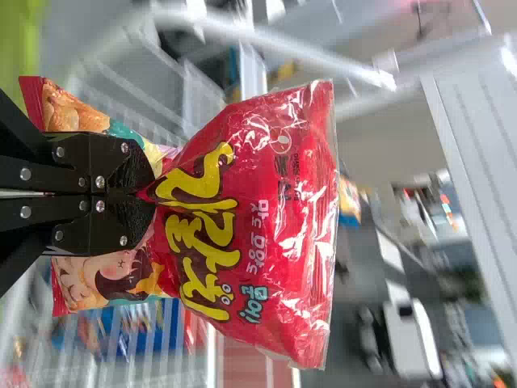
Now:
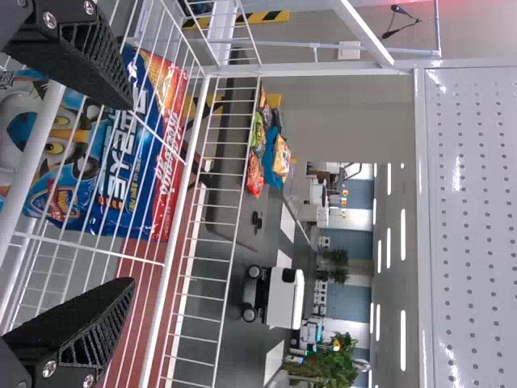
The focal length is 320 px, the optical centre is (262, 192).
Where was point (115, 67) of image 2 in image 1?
moved
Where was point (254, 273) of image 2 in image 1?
[365, 314]
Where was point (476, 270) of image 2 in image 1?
out of view
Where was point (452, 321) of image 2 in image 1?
out of view
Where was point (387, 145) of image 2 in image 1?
hidden
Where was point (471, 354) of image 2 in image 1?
out of view
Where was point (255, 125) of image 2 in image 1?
hidden
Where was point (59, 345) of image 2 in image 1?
on the gripper
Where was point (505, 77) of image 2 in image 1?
out of view
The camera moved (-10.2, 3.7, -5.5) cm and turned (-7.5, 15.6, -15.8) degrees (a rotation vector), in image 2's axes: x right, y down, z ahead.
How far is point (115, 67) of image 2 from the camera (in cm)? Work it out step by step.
In image 1: it moved, so can't triangulate
Depth by eye ≈ 13.6 cm
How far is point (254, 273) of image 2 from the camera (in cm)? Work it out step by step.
In image 1: (365, 314)
Lens distortion: small
Without the rotation = (365, 314) rotated by (7.5, -15.6, 15.8) degrees = (245, 275)
Parallax in x = 245 - 254 = -9 px, too small to triangulate
Depth by eye ≈ 402.0 cm
